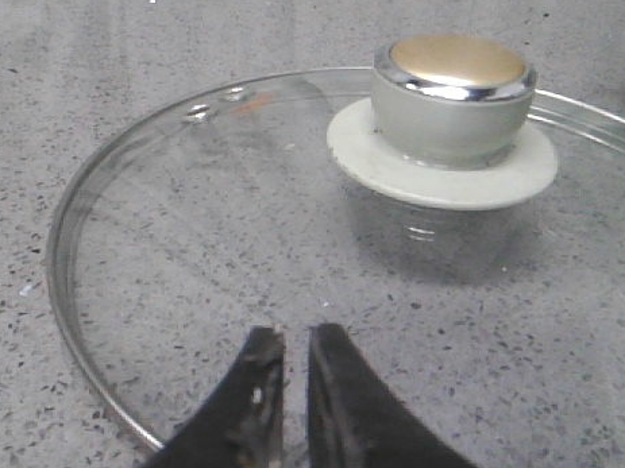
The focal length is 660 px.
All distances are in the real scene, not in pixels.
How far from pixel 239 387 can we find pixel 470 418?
9.6cm

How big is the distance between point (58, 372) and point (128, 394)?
0.020 meters

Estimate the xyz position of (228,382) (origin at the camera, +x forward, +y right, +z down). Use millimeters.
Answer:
(91, -11, 20)

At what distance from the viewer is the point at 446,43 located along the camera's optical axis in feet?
0.664

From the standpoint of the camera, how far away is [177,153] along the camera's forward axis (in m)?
0.264

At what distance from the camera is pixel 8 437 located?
0.153 meters

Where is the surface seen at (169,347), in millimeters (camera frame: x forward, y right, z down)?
(179, -39, 30)

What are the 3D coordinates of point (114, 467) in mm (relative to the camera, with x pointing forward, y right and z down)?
(150, -44, 52)

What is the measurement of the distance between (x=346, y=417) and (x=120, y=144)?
0.208 meters

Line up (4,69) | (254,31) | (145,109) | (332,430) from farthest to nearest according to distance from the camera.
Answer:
(254,31) > (4,69) > (145,109) > (332,430)

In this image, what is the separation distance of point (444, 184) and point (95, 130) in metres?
0.156

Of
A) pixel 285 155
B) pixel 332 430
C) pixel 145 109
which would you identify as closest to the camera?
pixel 332 430

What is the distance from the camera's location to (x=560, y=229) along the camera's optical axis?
238 mm

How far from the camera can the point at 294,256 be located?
21.5 cm

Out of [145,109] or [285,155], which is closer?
[285,155]

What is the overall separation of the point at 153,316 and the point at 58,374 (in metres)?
0.030

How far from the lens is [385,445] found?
0.075m

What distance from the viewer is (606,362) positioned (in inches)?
7.37

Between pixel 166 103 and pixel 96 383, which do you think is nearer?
pixel 96 383

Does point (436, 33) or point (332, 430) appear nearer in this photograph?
point (332, 430)

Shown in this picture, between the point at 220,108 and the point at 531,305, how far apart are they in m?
0.163

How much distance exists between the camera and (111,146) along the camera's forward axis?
0.262 metres

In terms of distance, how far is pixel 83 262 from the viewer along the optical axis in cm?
20.6
